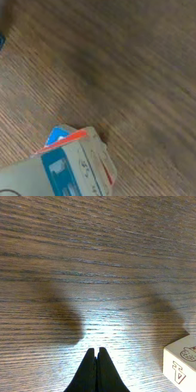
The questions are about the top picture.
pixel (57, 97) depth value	257 millimetres.
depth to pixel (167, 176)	249 millimetres.
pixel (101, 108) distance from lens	254 millimetres.
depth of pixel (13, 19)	261 millimetres.
